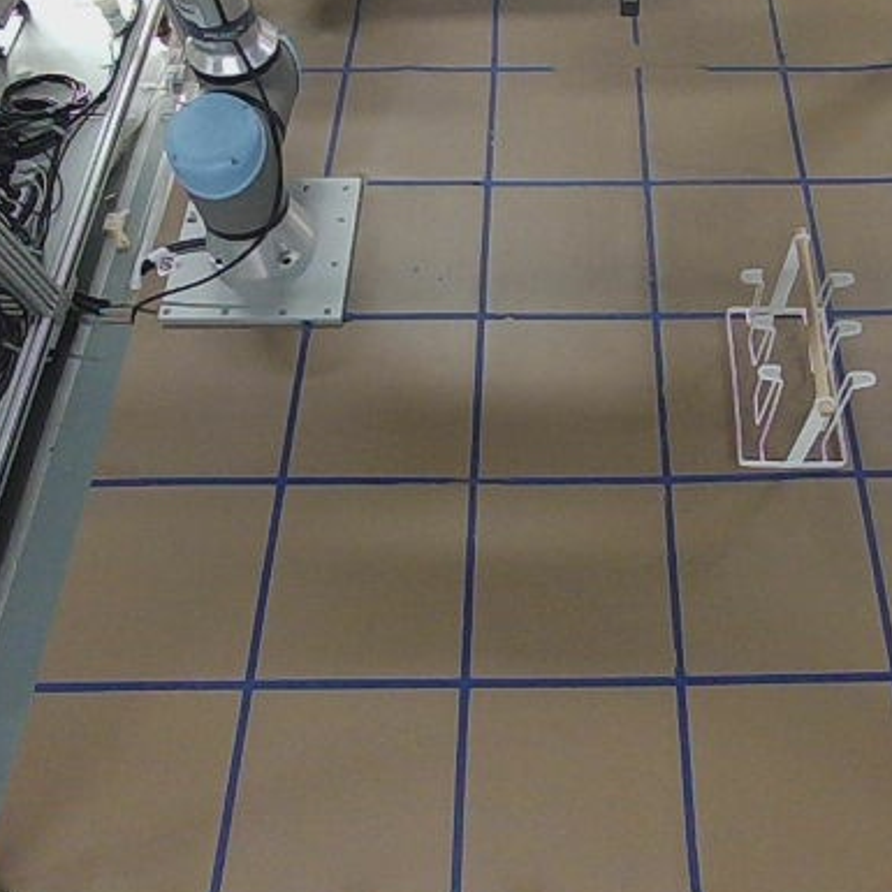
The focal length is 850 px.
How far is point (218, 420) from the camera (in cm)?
110.2
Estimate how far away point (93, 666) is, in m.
0.95
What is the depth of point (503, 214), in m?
1.27
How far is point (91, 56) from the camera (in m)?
2.40
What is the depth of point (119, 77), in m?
2.32
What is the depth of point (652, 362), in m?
1.14
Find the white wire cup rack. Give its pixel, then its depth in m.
(791, 397), 1.115 m
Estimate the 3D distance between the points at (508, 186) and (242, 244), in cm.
39.4
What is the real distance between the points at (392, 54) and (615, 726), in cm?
109.9
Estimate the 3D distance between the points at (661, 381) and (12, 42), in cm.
228.3
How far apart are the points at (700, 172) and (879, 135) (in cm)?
29.6
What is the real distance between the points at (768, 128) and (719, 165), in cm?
11.5
